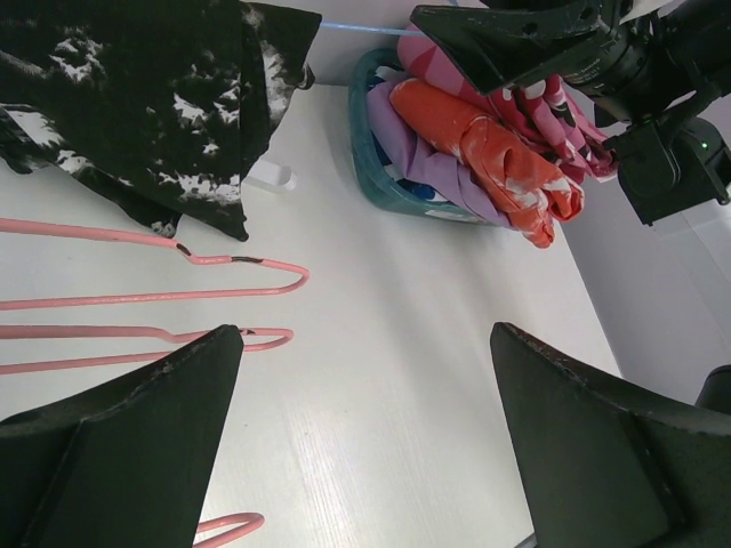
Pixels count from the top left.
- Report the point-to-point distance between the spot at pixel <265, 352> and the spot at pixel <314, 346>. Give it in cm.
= 6.0
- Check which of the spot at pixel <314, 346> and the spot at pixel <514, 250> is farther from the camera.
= spot at pixel <514, 250>
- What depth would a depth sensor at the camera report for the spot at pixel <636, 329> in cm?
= 82.8
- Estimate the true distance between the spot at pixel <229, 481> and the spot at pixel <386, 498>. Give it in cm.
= 18.5
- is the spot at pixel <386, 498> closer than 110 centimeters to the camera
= yes
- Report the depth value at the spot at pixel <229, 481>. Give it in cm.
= 44.1
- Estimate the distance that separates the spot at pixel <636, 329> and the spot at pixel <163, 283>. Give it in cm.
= 81.9
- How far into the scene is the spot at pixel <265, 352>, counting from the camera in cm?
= 50.1
